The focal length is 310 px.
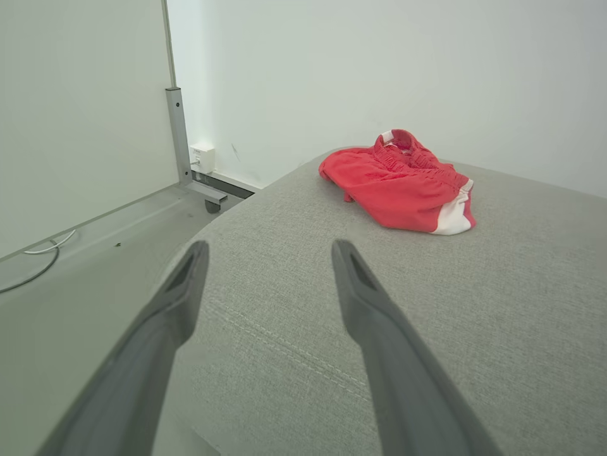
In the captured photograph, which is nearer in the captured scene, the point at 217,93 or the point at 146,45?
the point at 146,45

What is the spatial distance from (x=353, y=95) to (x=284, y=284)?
2.116 ft

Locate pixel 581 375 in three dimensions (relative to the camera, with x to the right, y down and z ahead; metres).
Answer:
(0.195, 0.103, 0.223)

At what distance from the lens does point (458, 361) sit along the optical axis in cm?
23.1

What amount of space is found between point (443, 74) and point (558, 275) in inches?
21.23

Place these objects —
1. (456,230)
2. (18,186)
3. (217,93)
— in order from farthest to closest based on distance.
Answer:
(217,93)
(18,186)
(456,230)

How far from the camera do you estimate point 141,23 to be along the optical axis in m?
0.76

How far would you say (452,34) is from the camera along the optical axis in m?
0.65

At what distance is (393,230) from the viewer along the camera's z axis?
0.35 meters

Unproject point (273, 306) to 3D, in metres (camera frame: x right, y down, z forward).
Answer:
(-0.026, 0.071, 0.270)

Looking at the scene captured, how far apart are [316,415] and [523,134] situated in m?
0.69

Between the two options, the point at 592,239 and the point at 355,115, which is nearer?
the point at 592,239

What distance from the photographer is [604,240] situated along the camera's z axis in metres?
0.34

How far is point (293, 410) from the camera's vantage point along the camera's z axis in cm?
22.8

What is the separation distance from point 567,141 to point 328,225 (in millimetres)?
575

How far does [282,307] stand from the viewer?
0.881 feet

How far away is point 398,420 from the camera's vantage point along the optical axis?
0.202 ft
